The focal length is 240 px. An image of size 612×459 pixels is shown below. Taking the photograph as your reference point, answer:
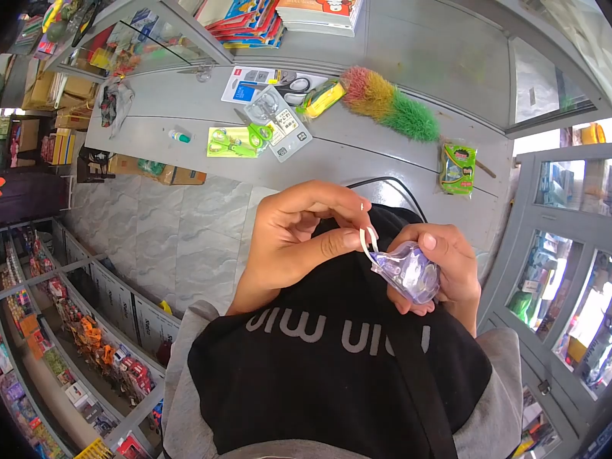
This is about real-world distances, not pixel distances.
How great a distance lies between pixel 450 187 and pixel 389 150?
0.156 meters

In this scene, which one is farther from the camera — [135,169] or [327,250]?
[135,169]

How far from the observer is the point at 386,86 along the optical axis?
1.262 ft

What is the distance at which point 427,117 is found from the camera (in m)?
0.396

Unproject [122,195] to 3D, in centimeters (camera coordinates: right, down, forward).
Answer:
(-175.9, -30.7, 172.6)

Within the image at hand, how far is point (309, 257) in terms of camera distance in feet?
0.509

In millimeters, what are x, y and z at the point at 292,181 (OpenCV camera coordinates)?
(-32, -107, 521)

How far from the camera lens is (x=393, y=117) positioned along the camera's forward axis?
1.360 feet

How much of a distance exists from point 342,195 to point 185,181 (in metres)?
1.326

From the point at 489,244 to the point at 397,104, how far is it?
0.403 m

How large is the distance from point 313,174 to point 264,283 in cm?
36.9

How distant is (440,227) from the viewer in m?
0.166

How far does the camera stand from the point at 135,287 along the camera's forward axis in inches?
67.36

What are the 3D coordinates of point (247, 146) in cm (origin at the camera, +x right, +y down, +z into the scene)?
(-13.8, -19.2, 51.1)

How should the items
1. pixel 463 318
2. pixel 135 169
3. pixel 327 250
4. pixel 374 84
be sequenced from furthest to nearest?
1. pixel 135 169
2. pixel 374 84
3. pixel 463 318
4. pixel 327 250

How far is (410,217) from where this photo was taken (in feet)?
1.468

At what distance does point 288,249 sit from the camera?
6.33 inches

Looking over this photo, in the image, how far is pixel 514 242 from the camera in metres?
0.944

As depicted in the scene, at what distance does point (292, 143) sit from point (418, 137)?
0.267 metres

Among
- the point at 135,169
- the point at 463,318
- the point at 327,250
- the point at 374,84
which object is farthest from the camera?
the point at 135,169

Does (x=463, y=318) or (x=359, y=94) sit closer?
(x=463, y=318)

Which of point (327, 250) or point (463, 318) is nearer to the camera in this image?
point (327, 250)

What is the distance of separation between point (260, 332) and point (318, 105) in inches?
15.31
